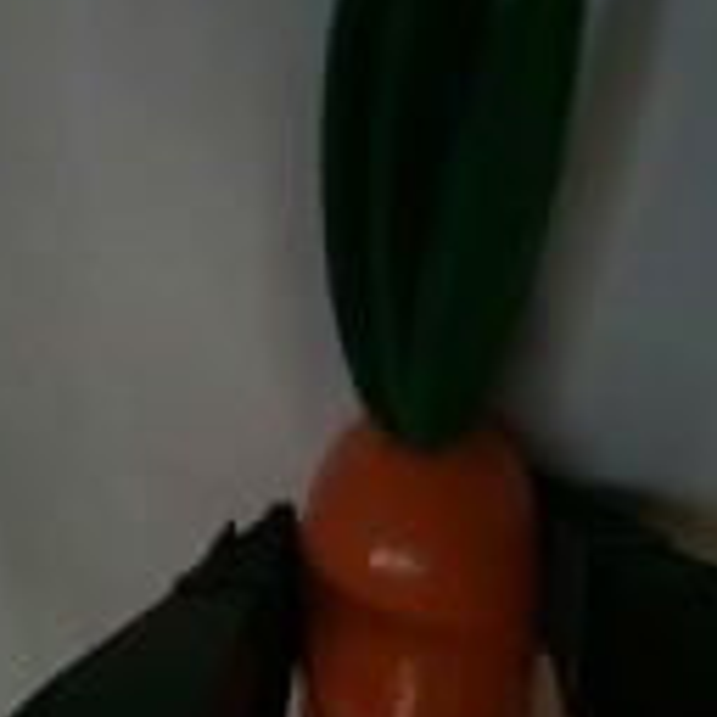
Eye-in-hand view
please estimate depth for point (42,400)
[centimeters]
about 18.2 centimeters
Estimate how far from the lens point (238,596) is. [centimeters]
about 10.7 centimeters
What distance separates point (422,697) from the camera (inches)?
about 4.7 inches
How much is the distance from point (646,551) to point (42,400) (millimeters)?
about 124 millimeters
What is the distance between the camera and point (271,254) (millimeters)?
about 146 millimeters
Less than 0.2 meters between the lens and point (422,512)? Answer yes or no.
yes
